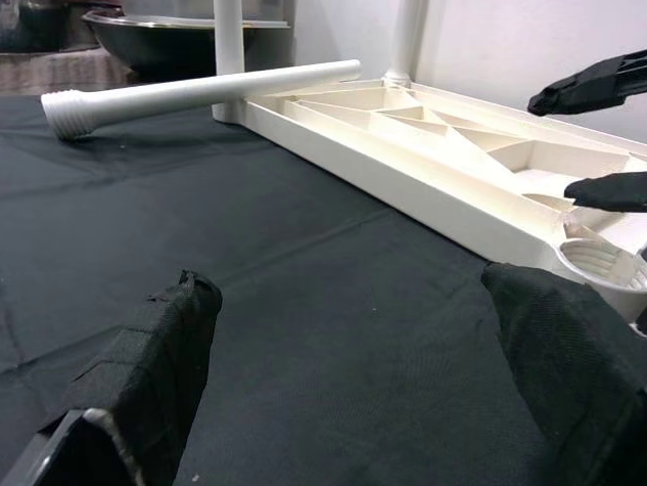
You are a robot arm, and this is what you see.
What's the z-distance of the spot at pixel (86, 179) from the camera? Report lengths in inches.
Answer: around 14.4 in
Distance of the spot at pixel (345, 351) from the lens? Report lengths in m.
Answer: around 0.212 m
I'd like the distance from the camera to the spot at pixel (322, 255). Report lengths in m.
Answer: around 0.289 m
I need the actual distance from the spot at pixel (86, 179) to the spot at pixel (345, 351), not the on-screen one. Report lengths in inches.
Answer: around 11.4 in
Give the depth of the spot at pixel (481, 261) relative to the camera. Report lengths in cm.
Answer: around 30.6 cm
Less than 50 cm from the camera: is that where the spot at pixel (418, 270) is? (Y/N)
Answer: Y
